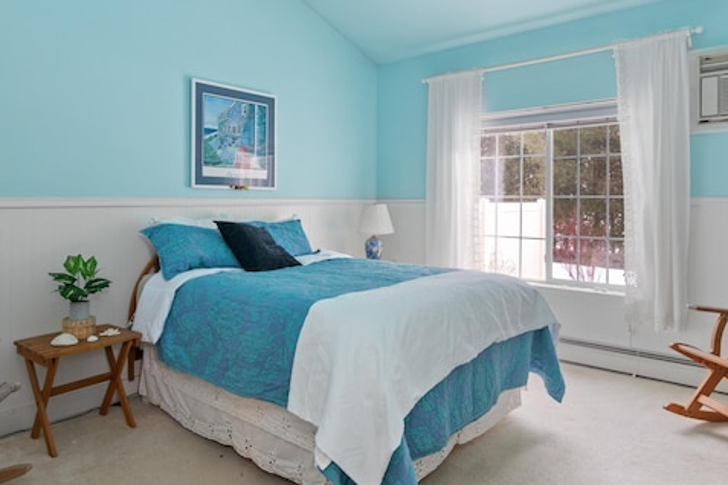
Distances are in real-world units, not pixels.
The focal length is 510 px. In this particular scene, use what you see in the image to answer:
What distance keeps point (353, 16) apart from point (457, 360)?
325 centimetres

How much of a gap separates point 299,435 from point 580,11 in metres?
3.44

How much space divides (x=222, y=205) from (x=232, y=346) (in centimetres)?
160

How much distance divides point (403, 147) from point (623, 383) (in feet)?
8.76

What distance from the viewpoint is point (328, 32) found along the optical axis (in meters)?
4.44

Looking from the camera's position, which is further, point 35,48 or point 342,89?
point 342,89

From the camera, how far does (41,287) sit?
279cm

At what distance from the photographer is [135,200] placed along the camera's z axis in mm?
3158

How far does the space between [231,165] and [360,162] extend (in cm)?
152

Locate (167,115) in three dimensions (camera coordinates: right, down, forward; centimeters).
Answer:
(-129, -84, 328)

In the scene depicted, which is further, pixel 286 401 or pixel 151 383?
pixel 151 383

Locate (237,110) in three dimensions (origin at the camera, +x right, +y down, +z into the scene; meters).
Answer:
(-0.94, -0.98, 3.68)

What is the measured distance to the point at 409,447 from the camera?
2.00m

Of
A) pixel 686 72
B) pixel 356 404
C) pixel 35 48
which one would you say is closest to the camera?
pixel 356 404

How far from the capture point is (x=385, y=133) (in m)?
4.95

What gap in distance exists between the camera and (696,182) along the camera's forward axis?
10.8 ft

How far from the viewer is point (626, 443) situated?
2591 millimetres

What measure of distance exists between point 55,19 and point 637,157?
368cm

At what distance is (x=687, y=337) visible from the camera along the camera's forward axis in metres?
3.37

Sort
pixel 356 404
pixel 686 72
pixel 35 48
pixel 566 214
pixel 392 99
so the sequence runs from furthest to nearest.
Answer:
pixel 392 99 → pixel 566 214 → pixel 686 72 → pixel 35 48 → pixel 356 404

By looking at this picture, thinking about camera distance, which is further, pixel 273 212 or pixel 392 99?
pixel 392 99

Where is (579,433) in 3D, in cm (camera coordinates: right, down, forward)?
(112, 99, 270)

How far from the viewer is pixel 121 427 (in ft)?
9.14
